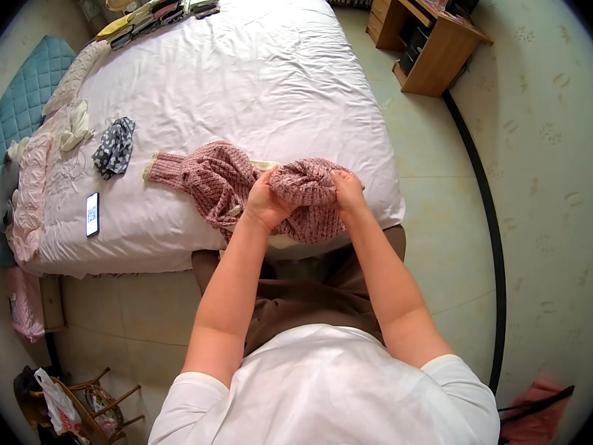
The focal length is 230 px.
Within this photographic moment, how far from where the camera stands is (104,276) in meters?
0.998

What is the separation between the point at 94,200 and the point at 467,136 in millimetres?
2168

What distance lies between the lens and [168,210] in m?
0.595

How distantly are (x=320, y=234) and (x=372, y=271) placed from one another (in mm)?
188

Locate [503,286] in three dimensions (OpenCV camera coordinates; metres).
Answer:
(1.336, 0.409, 0.970)

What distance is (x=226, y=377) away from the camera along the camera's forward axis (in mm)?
227

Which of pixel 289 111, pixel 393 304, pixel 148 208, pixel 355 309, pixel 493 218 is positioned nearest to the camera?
pixel 393 304

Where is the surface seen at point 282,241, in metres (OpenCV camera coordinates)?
(-0.036, 0.049, 0.600)

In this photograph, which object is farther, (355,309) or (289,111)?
(289,111)

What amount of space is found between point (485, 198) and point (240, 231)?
5.145 ft

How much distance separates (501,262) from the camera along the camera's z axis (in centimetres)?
101.7

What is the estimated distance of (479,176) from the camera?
1.187 meters

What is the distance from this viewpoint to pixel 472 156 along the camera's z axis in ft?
4.033

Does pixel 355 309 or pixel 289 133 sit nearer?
pixel 355 309

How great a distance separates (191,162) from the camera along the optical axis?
0.549 m

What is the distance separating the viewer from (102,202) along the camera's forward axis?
1.967 feet

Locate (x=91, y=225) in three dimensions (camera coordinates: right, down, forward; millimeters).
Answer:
(-729, 8, 568)

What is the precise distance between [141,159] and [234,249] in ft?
1.867

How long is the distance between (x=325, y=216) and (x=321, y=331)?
254 mm

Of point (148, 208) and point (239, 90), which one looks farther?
point (239, 90)

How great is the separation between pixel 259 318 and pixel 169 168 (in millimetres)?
500

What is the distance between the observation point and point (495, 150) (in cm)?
102.4

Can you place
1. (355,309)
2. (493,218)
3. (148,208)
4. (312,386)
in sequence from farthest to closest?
(493,218) > (148,208) > (355,309) > (312,386)
